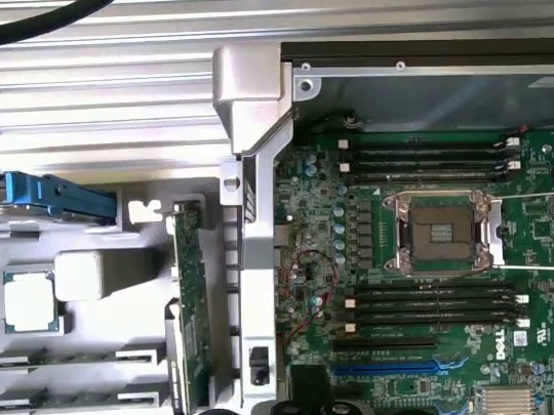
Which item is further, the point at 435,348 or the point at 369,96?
the point at 435,348

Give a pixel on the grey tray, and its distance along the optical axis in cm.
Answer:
(82, 385), 35.6 cm

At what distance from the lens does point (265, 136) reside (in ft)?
0.717

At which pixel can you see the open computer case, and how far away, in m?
[246,231], 0.223 m

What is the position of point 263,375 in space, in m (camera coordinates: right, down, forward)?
(-0.007, 0.086, 0.202)

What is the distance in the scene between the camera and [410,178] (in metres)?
0.363

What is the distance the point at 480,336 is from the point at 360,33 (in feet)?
0.995

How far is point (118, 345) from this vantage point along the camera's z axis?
35.9 centimetres

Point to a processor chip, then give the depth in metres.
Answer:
[30,300], 0.349 metres

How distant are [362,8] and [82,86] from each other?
0.280m

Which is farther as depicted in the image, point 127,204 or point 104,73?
point 104,73

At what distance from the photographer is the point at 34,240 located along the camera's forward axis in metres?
0.364

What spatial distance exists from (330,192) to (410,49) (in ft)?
0.538

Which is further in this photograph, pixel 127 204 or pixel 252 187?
pixel 127 204

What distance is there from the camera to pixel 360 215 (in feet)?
1.163

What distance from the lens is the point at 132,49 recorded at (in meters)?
0.394

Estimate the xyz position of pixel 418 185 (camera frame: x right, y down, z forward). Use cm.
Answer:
(12.6, -1.9, 36.2)

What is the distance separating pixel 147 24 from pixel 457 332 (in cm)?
40.8

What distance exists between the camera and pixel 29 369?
0.336 metres

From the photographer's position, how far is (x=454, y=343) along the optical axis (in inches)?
13.82

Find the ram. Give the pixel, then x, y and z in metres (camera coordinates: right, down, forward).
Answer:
[82, 358], at (-0.173, 0.134, 0.350)
